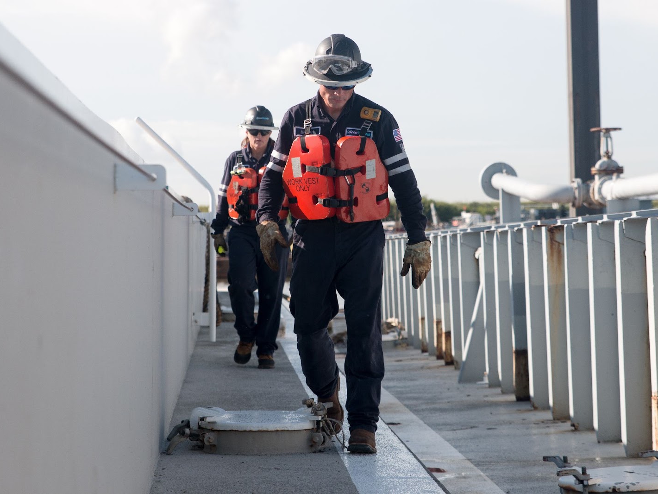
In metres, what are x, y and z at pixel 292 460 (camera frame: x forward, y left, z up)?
(3.87, 0.17, -0.97)

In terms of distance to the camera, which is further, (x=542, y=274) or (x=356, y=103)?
(x=542, y=274)

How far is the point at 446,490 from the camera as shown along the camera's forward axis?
11.0 ft

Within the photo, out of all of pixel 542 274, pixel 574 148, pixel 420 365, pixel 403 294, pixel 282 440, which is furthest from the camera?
pixel 574 148

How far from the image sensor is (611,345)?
4755mm

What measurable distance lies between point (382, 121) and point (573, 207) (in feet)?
33.3

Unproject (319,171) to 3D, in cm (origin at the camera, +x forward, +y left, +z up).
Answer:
(424, 5, 38)

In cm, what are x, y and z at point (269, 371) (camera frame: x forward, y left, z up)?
(673, 47, -99)

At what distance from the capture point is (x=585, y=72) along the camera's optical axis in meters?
15.3

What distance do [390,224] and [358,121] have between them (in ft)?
242

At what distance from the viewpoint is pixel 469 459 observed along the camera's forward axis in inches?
180

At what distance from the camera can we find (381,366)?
4371mm

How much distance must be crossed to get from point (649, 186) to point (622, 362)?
5.55 meters

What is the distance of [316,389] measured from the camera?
4521 mm

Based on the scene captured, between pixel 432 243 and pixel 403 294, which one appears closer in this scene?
pixel 432 243

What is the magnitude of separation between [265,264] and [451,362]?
270 cm

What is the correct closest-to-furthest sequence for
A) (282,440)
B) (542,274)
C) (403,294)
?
(282,440) → (542,274) → (403,294)

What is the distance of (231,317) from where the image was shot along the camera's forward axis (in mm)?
11618

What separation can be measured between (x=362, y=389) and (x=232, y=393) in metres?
1.61

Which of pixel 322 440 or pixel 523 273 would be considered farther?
pixel 523 273

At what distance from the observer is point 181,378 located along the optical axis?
5933 mm

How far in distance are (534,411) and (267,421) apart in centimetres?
261

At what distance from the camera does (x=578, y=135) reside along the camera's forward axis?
50.4 ft
